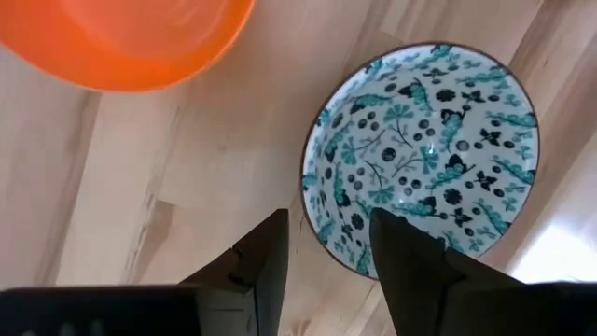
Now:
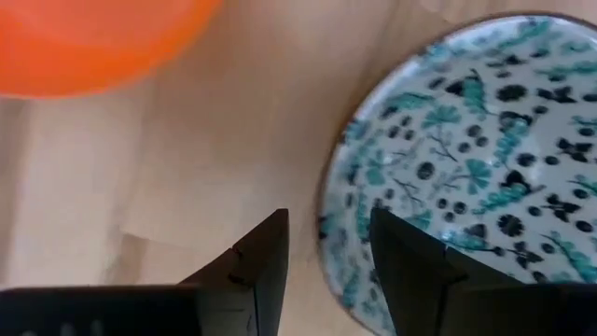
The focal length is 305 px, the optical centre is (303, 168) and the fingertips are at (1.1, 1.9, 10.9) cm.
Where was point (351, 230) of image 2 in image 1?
[330, 194]
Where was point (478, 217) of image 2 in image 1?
[430, 191]
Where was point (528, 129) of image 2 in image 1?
[461, 122]
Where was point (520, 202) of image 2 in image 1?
[459, 178]
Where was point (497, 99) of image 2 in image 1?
[437, 99]
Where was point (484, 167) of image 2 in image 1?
[433, 152]
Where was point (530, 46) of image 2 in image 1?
[445, 63]
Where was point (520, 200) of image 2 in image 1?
[460, 177]
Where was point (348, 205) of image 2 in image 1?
[328, 177]
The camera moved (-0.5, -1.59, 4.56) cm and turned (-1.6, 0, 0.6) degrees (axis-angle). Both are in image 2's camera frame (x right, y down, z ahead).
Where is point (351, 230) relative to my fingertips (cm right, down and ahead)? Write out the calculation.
Same point in image 1: (330, 194)
Lens distortion: small
Corrected for the turn = (330, 194) rotated by (1.6, 0, -0.6) degrees = (330, 185)
Parallax in y = 185 - 230 = -45 px
Pixels from centre = 185 - 168 = 17 px
Depth = (focal length * move down - pixels from centre * move ahead) / parallax = (305 * (-1.59) - 17 * 4.56) / (-45) = (-484.95 - 77.52) / (-45) = -562.47 / (-45) = 12.5 cm
Right of the camera = (x - centre x) * depth / focal length = (351 - 303) * 12.5 / 305 = 2.0 cm
Down from the camera = (y - centre y) * depth / focal length = (230 - 168) * 12.5 / 305 = 2.5 cm
From the fingertips = (right, down, depth) - fingertips = (2.0, 2.5, 12.5) - (1.1, 1.9, 10.9) = (0.9, 0.6, 1.6) cm
Would closing now pinch that exact spot? maybe
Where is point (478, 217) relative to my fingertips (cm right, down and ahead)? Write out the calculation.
Same point in image 1: (430, 191)
Lens distortion: small
Corrected for the turn = (430, 191) rotated by (1.6, 0, -0.6) degrees = (430, 181)
Parallax in x = 430 - 478 = -48 px
Pixels from centre = 430 - 303 = 127 px
Depth = (focal length * move right - pixels from centre * move ahead) / parallax = (305 * (-0.5) - 127 * 4.56) / (-48) = (-152.5 - 579.12) / (-48) = -731.62 / (-48) = 15.2 cm
Right of the camera = (x - centre x) * depth / focal length = (478 - 303) * 15.2 / 305 = 8.7 cm
Down from the camera = (y - centre y) * depth / focal length = (217 - 168) * 15.2 / 305 = 2.4 cm
From the fingertips = (right, down, depth) - fingertips = (8.7, 2.4, 15.2) - (1.1, 1.9, 10.9) = (7.6, 0.5, 4.3) cm
Would closing now pinch that exact spot? no
